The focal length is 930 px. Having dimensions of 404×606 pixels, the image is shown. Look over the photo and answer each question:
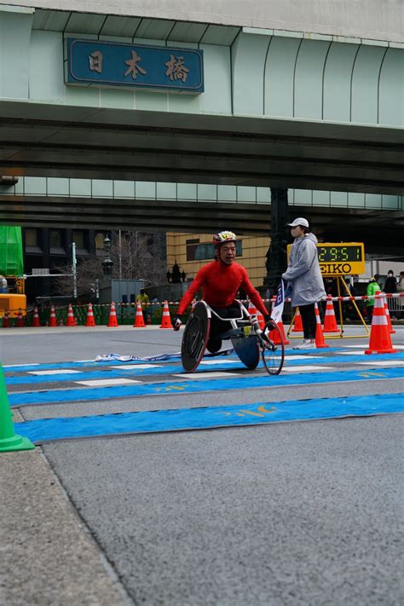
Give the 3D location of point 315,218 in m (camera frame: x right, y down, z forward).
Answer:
(5.77, -4.28, 47.31)

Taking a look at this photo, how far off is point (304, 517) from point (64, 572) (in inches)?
42.4

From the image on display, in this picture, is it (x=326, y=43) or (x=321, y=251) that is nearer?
(x=321, y=251)

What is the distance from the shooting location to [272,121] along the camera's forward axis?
25891 millimetres

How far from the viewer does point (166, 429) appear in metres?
6.04

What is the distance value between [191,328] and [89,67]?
15.0 meters

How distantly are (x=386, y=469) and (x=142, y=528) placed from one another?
156 cm

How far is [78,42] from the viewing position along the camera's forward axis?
2328cm

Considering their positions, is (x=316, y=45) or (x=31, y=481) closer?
(x=31, y=481)

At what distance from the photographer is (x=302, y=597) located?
8.91 feet

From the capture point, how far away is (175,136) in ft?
91.2

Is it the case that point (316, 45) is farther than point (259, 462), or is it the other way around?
point (316, 45)

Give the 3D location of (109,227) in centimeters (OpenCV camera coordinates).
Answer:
(-486, -399, 4906)

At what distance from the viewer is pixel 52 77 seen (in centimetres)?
2345

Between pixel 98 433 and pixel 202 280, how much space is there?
430cm

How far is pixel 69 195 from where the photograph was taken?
37.2m

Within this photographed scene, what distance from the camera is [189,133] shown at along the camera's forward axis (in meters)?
27.3

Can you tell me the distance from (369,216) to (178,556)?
43.3 metres

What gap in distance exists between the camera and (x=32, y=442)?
5.64 metres

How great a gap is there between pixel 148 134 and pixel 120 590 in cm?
2513

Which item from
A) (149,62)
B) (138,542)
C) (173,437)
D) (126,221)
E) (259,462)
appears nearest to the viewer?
(138,542)

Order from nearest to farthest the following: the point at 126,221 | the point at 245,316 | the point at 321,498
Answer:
the point at 321,498 < the point at 245,316 < the point at 126,221

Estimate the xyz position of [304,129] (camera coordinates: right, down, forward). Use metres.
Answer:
(2.99, -5.06, 27.14)
